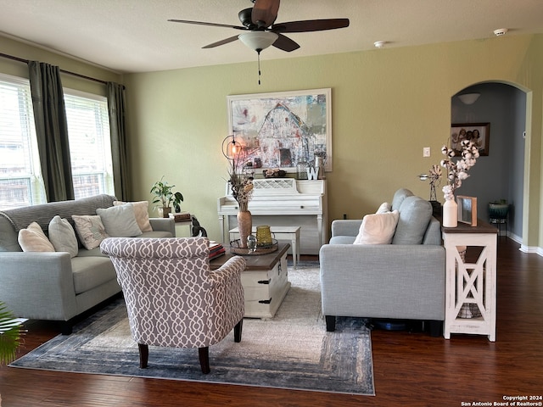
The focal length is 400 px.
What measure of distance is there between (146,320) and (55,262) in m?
1.07

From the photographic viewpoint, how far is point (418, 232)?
2.80 metres

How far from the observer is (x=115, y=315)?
3.38 m

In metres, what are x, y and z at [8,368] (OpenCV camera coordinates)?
(-1.66, 1.05, 2.54)

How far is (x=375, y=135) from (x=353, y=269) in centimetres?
283

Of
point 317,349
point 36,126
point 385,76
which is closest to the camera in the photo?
point 317,349

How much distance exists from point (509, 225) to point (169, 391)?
225 inches

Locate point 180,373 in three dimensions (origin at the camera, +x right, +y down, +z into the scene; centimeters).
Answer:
(-54, 101, 239)

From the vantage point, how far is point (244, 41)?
116 inches

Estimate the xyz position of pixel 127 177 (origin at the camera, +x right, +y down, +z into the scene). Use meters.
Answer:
(-2.11, -0.38, 5.88)

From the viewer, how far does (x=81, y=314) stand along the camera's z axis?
327cm

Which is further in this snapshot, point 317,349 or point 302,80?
point 302,80

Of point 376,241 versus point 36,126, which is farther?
point 36,126

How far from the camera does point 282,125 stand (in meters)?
5.34

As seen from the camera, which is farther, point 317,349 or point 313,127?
point 313,127

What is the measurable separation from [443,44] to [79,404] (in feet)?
16.6

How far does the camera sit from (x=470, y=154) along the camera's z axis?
8.82 feet

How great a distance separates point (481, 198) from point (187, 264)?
565cm

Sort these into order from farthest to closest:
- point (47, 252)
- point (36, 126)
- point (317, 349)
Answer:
point (36, 126) > point (47, 252) > point (317, 349)

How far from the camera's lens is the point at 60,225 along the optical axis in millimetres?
3496

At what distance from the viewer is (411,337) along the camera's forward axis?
9.07ft

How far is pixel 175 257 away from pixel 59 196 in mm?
3029

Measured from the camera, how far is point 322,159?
17.1 feet
